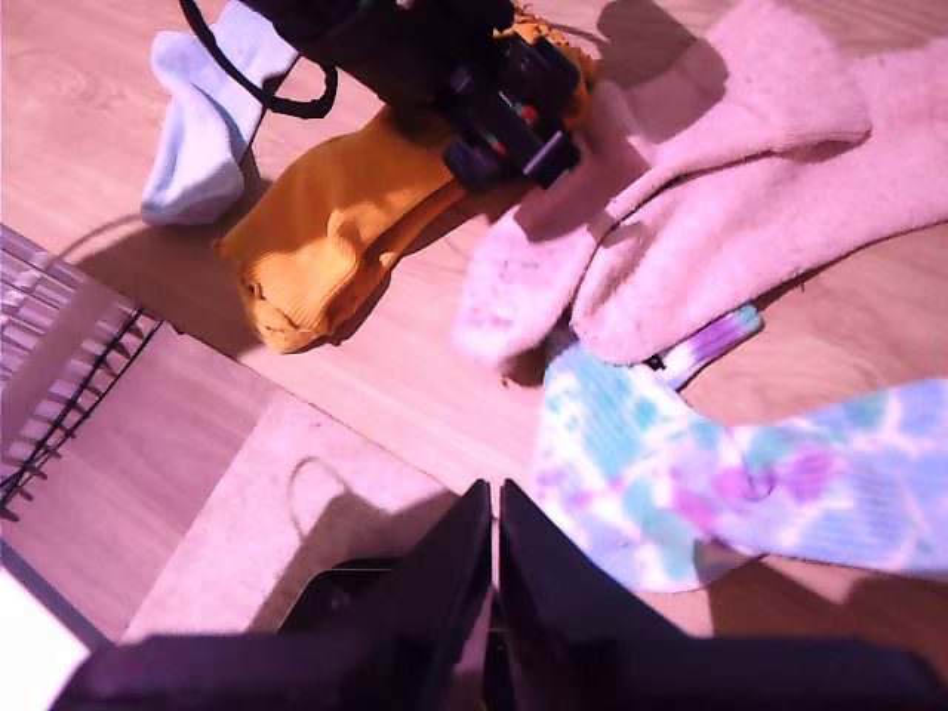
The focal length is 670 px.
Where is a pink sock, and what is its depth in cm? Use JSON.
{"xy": [765, 85], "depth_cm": 29.4}
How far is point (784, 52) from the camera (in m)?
0.300
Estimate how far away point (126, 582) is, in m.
1.245
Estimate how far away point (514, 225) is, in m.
0.317
